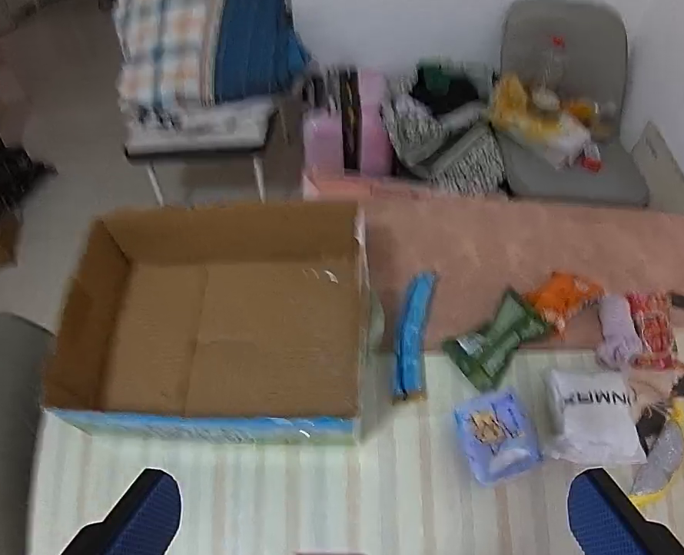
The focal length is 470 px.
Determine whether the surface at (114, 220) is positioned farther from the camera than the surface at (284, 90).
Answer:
No.
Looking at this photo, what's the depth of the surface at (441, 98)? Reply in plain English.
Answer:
Maybe 1.228 m.
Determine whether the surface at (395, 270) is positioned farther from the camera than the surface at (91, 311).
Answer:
Yes.
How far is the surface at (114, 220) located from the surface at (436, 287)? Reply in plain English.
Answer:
My estimate is 0.408 m.
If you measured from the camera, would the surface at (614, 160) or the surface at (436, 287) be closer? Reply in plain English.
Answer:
I'd say the surface at (436, 287).
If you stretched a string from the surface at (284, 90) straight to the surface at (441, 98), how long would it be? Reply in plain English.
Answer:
Approximately 0.427 m.
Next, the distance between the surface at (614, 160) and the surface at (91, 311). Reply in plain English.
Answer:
Straight line: 1.284 m.
